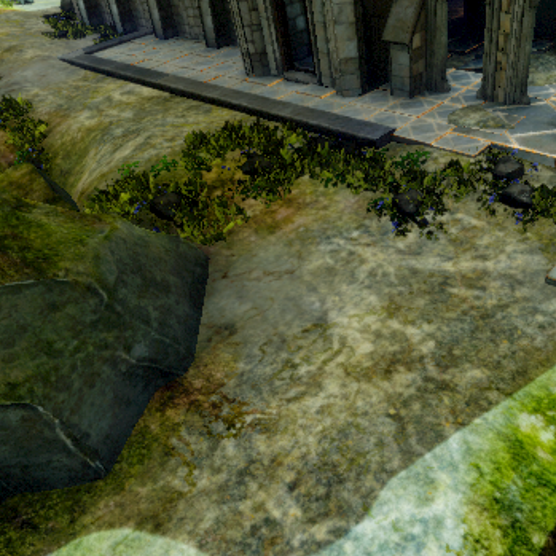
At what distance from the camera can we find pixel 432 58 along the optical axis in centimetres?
1279

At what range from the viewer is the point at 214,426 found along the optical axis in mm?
6654

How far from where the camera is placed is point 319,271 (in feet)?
28.8

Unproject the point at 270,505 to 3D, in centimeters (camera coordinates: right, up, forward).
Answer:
(-5, -256, 559)

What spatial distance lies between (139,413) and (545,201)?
740 cm

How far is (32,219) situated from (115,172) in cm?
542

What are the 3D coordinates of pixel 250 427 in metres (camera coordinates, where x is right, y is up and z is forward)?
(-0.29, -1.93, 6.50)

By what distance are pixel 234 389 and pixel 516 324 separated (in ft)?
13.4

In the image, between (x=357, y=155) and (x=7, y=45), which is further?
(x=7, y=45)

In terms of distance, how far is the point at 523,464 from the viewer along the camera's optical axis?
5291 mm

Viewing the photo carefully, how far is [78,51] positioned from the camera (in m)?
22.1

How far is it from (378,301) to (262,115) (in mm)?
8041

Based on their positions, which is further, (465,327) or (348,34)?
(348,34)

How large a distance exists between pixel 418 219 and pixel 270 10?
9006 millimetres

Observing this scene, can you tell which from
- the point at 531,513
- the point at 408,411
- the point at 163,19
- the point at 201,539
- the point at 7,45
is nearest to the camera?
the point at 531,513

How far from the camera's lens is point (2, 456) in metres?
6.20

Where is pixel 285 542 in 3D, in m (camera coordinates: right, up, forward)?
(0.11, -2.79, 5.21)

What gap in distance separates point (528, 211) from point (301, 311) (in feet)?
14.5

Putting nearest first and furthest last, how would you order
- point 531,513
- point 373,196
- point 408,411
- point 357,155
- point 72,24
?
point 531,513, point 408,411, point 373,196, point 357,155, point 72,24

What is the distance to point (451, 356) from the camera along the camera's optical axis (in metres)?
6.69

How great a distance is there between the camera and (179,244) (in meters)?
9.25

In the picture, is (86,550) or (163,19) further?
(163,19)

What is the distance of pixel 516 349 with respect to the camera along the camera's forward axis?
6.52 m
